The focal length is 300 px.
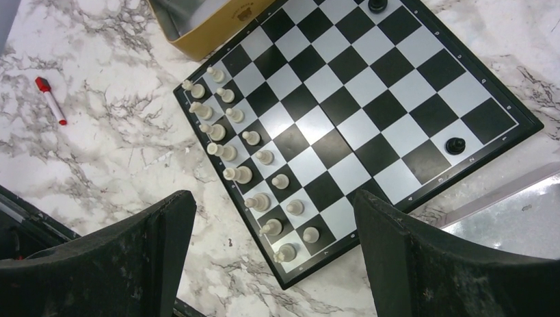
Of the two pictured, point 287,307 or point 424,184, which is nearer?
point 424,184

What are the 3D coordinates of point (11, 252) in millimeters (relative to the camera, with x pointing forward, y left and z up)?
(453, 410, -143)

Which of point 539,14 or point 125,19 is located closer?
point 539,14

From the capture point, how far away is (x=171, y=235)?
0.393ft

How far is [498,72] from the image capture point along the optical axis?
0.277 metres

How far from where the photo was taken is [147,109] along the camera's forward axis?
16.65 inches

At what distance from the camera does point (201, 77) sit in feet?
1.233

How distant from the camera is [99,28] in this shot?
1.575 ft

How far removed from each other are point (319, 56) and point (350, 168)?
0.416 ft

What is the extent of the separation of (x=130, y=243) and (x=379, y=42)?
0.298 metres

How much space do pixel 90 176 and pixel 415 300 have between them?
0.488m

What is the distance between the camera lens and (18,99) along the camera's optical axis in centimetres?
53.1

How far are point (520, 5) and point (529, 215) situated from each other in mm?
197

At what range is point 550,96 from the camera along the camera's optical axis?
261 mm

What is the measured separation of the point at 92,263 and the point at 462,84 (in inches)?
12.15

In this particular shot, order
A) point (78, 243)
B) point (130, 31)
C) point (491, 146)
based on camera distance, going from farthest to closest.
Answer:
point (130, 31), point (491, 146), point (78, 243)

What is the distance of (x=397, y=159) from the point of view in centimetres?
28.4

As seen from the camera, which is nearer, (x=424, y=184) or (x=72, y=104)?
(x=424, y=184)

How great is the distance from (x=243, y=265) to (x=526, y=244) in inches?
10.86

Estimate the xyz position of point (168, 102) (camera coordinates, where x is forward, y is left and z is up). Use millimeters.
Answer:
(411, 154, 78)

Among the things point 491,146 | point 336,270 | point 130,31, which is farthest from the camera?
point 130,31

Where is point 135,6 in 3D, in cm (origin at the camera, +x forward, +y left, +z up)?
(45.7, 22.3, 23.5)

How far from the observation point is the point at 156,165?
15.95 inches
